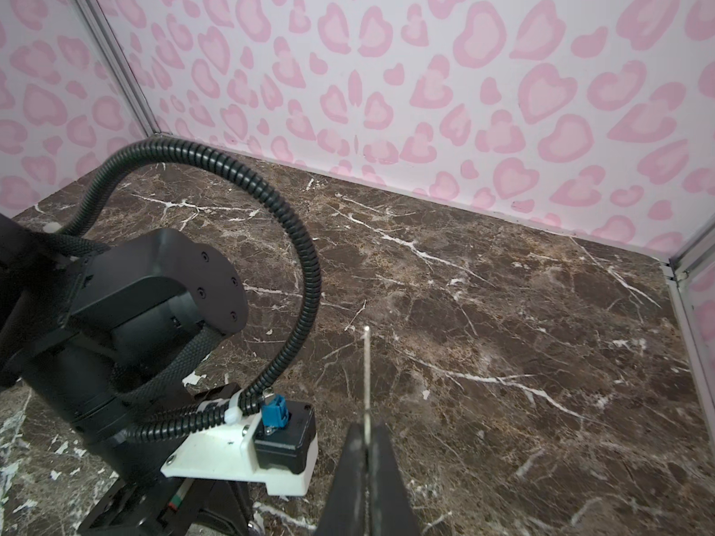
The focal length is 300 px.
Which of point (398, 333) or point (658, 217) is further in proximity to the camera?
point (658, 217)

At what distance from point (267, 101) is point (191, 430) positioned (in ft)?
2.070

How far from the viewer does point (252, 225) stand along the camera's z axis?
554mm

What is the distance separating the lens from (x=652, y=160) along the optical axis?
426 mm

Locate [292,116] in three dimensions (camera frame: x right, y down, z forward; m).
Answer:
(-0.137, -0.298, 0.636)

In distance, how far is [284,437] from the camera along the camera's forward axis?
18.0cm

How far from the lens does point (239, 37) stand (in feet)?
1.877

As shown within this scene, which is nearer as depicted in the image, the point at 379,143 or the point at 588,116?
the point at 588,116

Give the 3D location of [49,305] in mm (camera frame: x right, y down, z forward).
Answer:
(-156, 18, 156)

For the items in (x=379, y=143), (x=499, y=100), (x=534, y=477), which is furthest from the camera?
(x=379, y=143)

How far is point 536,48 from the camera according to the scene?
1.324ft

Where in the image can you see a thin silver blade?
(368, 370)

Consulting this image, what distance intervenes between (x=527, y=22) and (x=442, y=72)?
120 millimetres

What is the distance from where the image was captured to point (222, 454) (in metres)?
0.185

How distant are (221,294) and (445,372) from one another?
28.9cm

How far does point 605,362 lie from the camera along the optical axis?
0.370 m

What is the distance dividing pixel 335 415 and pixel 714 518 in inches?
14.73

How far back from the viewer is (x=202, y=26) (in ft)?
1.928
